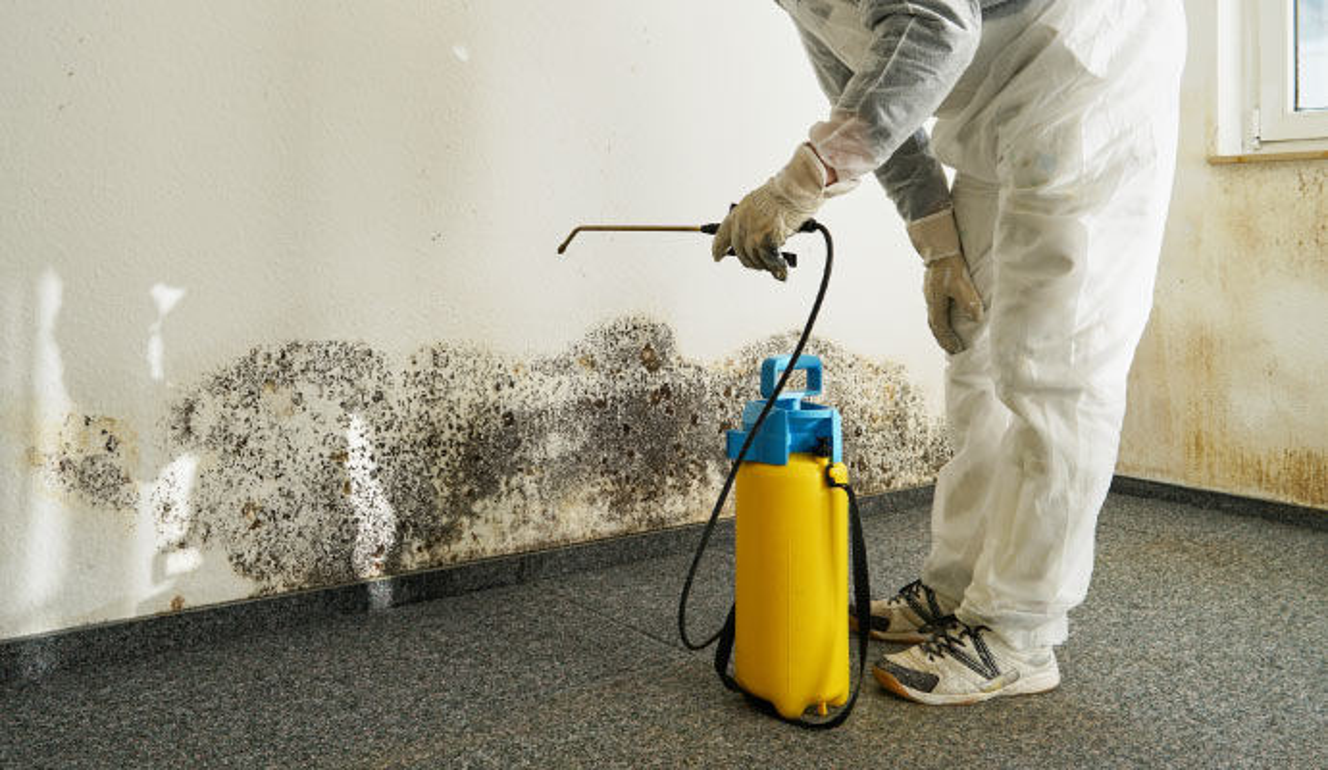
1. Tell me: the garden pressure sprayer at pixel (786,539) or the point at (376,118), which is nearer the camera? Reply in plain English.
It looks like the garden pressure sprayer at pixel (786,539) is nearer.
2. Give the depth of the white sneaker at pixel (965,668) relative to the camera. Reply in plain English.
Its depth is about 1.96 m.
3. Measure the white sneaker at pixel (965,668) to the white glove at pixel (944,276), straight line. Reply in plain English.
I get 0.66 m.
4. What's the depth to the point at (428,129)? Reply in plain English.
2.48 m or so.
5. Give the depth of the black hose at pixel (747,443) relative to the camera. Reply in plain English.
That's 1.88 m.
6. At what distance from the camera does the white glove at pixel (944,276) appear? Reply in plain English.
About 2.19 m.
